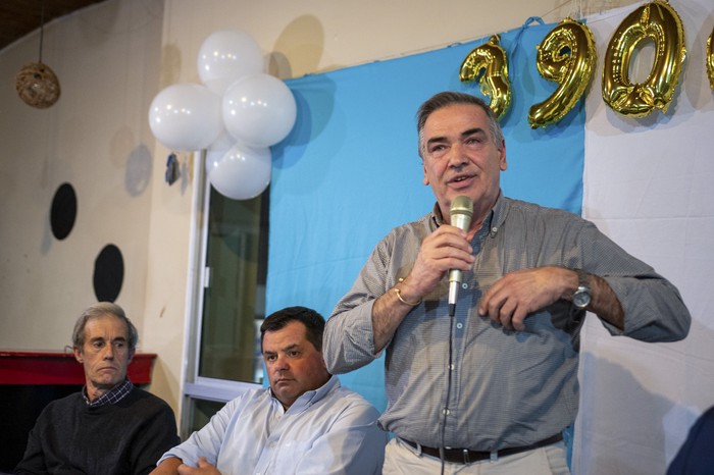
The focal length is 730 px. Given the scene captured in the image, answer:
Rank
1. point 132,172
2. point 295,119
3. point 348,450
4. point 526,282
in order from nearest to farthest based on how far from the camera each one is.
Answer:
point 526,282, point 348,450, point 295,119, point 132,172

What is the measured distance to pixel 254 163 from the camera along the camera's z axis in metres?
3.80

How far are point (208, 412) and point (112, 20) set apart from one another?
133 inches

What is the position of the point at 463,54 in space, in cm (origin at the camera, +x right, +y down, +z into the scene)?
(47, -81, 322)

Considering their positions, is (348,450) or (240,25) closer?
(348,450)

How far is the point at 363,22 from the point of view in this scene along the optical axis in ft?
12.4

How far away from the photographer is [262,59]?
3.98 metres

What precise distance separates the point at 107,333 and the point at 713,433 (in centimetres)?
236

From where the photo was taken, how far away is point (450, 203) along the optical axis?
5.94ft

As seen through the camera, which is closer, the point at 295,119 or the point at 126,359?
the point at 126,359

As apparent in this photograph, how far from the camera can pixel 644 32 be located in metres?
2.66

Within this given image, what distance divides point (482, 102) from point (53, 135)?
533cm

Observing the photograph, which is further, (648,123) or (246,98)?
(246,98)

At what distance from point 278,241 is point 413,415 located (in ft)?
7.24

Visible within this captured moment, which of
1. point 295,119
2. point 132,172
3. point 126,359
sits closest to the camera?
point 126,359

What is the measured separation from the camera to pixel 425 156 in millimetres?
1902

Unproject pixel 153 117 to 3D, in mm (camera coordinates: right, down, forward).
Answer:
(-1049, -618, 3750)

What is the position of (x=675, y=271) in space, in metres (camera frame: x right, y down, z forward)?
(1.11, 0.12, 2.53)

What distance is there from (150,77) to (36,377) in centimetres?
251

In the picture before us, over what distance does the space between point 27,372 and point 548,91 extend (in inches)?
119

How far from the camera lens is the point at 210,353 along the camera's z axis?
442 cm

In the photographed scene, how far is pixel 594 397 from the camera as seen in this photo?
2689 millimetres

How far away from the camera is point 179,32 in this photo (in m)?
4.80
